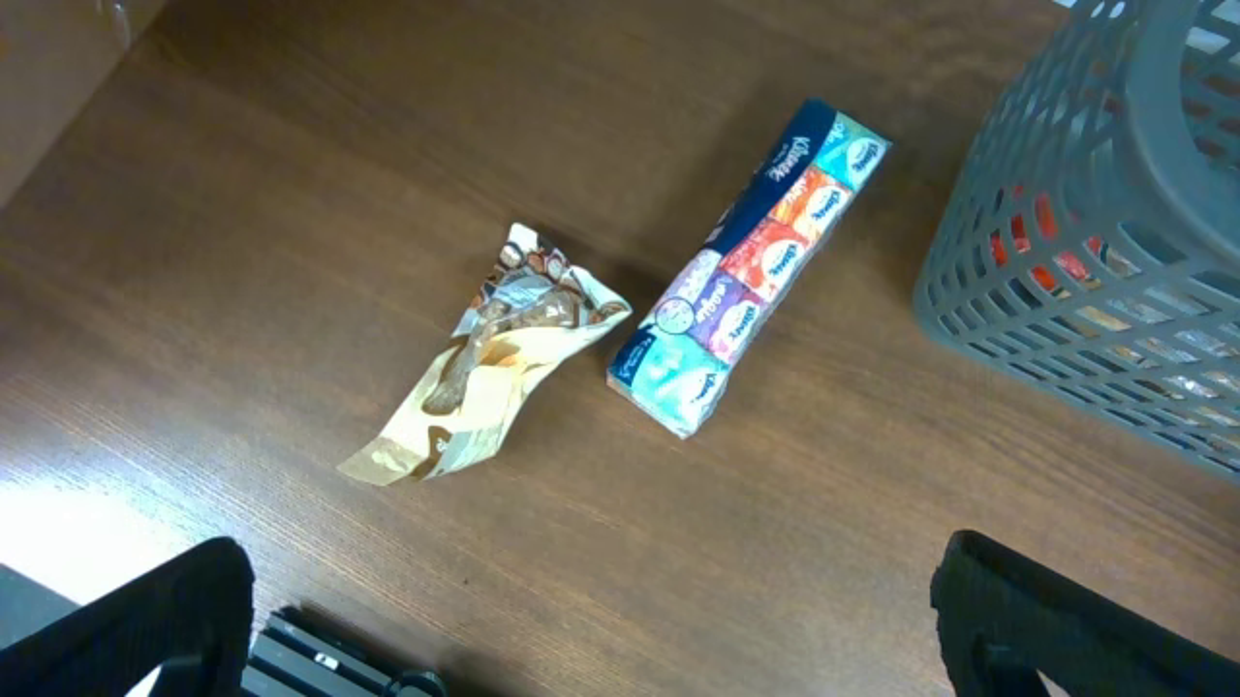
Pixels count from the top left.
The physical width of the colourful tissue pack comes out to 2.7 inches.
